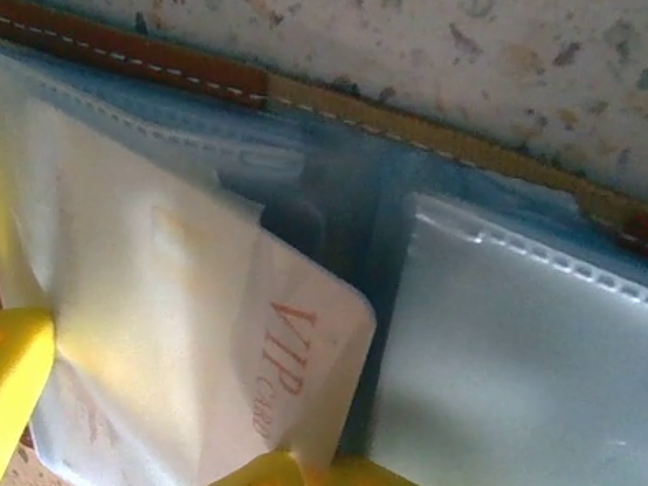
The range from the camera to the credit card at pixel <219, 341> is 8.3 cm.
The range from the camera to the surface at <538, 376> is 6.9 cm.
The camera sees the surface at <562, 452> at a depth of 7.2 cm.
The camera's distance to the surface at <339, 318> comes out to 6.9 cm.
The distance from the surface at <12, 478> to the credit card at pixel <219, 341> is 12.6 cm.
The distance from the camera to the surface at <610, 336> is 6.4 cm.
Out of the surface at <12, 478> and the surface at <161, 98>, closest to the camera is the surface at <161, 98>.
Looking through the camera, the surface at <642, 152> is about 6.7 cm away.
